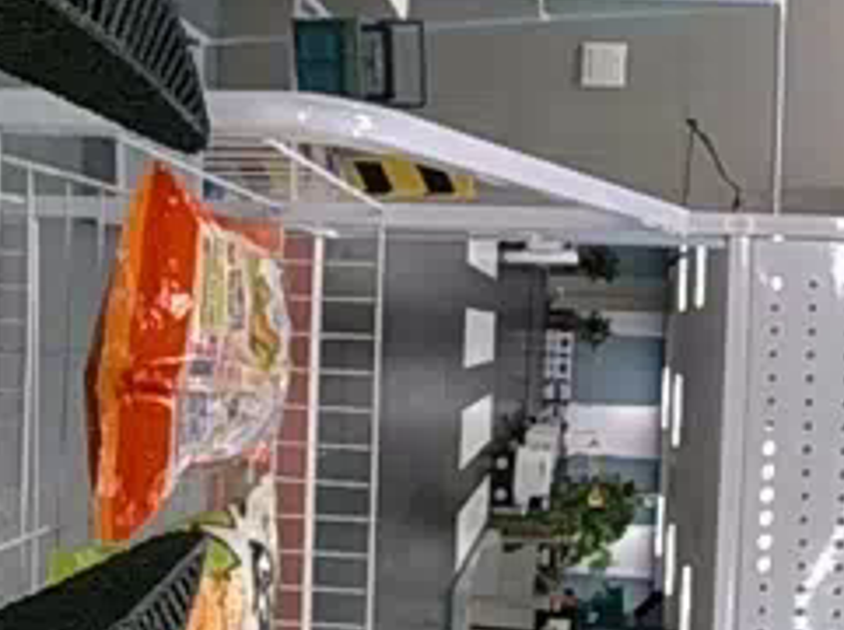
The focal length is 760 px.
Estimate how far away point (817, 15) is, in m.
2.048
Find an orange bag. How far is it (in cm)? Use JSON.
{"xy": [190, 351], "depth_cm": 33.4}
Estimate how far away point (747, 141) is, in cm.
208.6
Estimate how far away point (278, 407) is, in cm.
44.3
